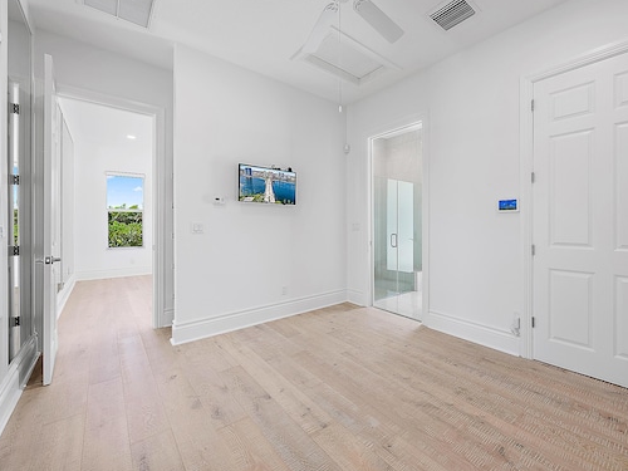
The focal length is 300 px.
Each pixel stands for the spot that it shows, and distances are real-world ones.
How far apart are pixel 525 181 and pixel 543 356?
1.54m

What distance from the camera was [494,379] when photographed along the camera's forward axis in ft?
7.26

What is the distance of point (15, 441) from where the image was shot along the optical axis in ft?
6.09

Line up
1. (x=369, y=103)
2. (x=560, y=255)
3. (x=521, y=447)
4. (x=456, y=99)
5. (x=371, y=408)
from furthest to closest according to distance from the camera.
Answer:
(x=369, y=103), (x=456, y=99), (x=560, y=255), (x=371, y=408), (x=521, y=447)

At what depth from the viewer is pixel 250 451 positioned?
1.67 m

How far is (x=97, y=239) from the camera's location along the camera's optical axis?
23.7 feet

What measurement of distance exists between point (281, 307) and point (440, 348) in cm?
198

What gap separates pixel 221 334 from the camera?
3421mm

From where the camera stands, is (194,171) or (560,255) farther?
(194,171)

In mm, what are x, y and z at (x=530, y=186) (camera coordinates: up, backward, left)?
(440, -2480, -1950)

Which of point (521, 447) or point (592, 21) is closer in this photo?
point (521, 447)

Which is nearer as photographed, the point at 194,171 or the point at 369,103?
the point at 194,171

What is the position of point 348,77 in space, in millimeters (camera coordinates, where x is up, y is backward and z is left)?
(2019, -3740, -462)

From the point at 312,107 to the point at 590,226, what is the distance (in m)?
3.49

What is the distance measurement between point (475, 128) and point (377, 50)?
1.32m

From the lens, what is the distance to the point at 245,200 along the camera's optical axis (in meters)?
3.55

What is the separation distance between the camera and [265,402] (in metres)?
2.11

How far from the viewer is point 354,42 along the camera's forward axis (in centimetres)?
295

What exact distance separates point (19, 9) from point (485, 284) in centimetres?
459

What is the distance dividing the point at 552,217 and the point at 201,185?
11.2ft

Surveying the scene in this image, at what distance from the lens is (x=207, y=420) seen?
1.95 metres

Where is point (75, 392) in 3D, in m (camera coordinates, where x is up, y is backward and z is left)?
(-1.13, -2.36, 1.69)

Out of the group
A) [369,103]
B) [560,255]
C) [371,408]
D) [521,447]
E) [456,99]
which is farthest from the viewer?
[369,103]
